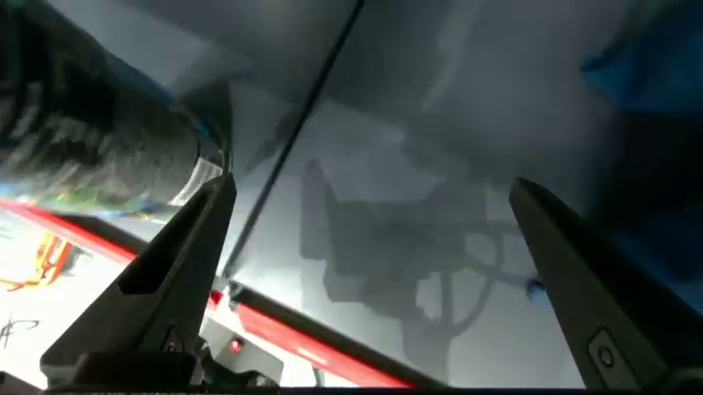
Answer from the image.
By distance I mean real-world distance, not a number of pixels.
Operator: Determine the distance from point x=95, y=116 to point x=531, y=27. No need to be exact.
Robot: Around 24 cm
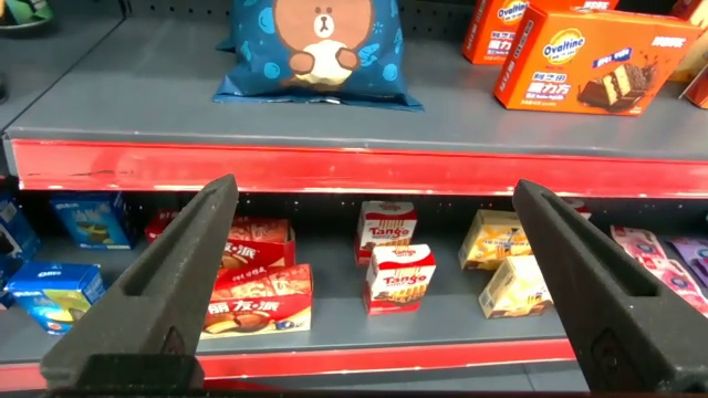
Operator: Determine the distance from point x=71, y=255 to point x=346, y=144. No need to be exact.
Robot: Around 65 cm
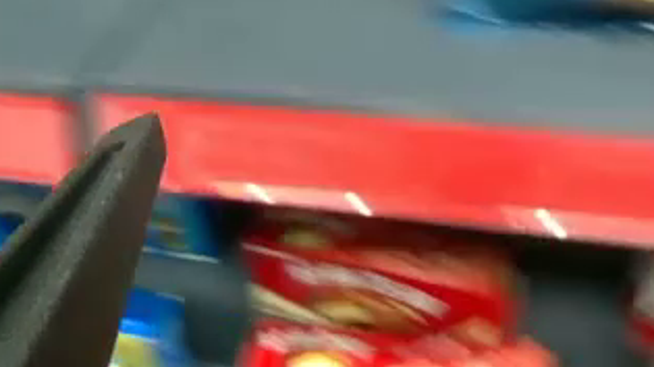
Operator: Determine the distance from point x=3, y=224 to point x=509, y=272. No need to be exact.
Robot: Around 46 cm
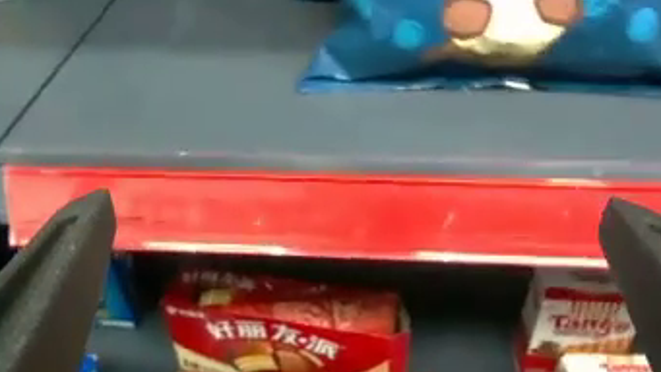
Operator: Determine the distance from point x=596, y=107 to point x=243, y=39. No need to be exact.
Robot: Around 22 cm
